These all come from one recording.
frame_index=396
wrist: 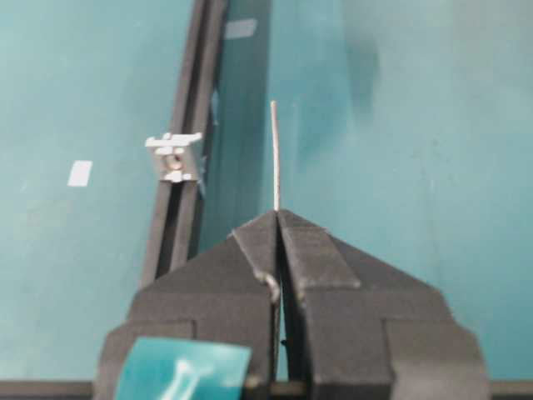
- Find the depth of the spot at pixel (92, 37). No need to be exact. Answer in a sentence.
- It's about 0.37 m away.
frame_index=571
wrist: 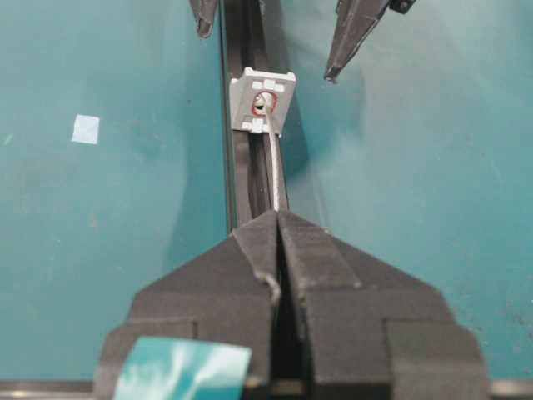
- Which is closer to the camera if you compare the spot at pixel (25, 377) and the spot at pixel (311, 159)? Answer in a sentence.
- That would be the spot at pixel (25, 377).
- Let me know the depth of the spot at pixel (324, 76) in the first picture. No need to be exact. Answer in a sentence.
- It's about 0.34 m away.
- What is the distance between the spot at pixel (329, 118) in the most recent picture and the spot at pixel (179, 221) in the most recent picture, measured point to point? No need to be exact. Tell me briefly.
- Around 0.11 m, point to point.
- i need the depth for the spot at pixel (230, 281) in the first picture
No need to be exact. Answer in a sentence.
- The camera is 0.09 m from the spot at pixel (230, 281) in the first picture.
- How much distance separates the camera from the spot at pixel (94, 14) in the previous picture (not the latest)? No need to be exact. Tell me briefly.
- About 0.39 m from the camera.
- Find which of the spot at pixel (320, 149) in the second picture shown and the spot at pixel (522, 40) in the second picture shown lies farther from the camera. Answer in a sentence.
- The more distant is the spot at pixel (522, 40) in the second picture shown.
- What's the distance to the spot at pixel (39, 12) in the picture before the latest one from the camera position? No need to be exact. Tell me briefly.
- 0.39 m or so.
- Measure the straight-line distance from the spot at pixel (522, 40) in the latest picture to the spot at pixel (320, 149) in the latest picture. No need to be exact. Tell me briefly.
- Straight line: 0.22 m.
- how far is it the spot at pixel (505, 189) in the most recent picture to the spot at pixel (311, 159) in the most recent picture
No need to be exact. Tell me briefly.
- 0.11 m
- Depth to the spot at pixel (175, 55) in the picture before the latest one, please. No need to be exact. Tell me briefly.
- Estimated at 0.36 m.
